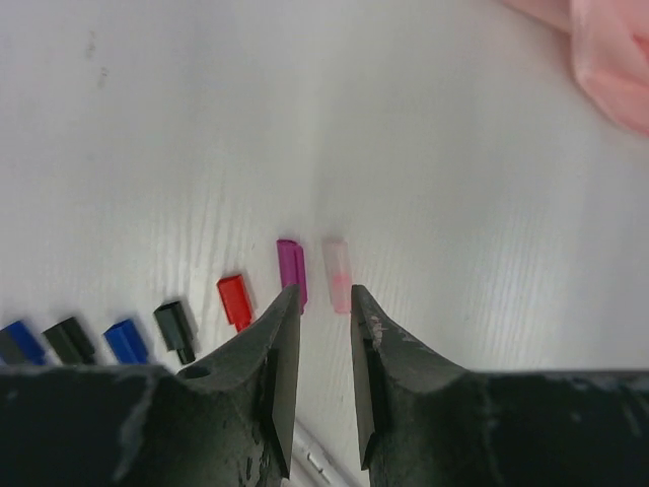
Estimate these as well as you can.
Query: If the robot picked up the pink cloth seen at (x=609, y=29), which horizontal direction would it need to carry it to reach the small pink pen cap seen at (x=335, y=249)?
[A] left
[B] right
Result: [A]
Query: Looking at the frame, which way is the small pink pen cap seen at (x=335, y=249) from the pink cloth seen at (x=609, y=29), up or down?
[A] down
[B] up
Result: [A]
Query: Is 3cm forward too short, in the sense that the gripper's fingertips would stop short of the small pink pen cap seen at (x=335, y=249)?
[A] Yes
[B] No
Result: [A]
